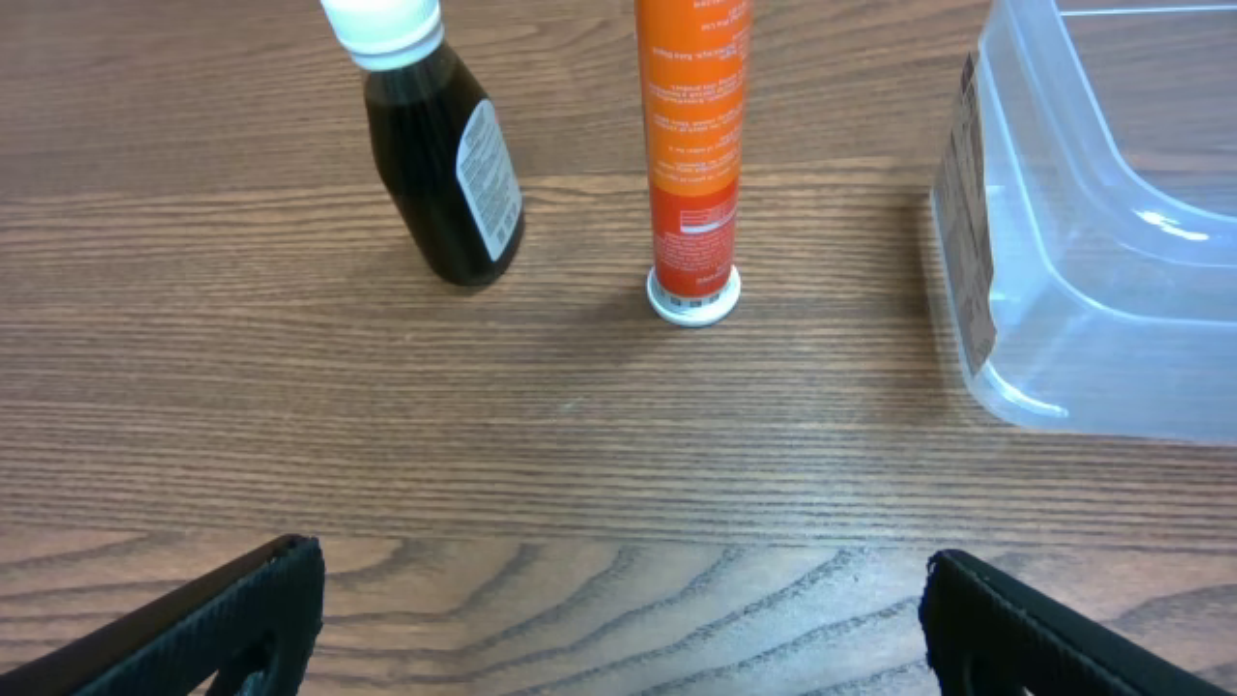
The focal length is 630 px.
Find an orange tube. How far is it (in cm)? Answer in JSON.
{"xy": [692, 31], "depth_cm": 13.7}
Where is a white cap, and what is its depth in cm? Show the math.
Pixel: (389, 29)
Endpoints: (337, 34), (441, 34)
Size in the image = 441 - 337 = 104 px
Actual size ~ 2.8 cm
Depth = focal length * actual size / size in the image = 630 * 2.8 / 104 = 17.0 cm
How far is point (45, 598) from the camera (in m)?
0.20
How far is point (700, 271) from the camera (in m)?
0.21
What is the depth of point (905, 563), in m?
0.18
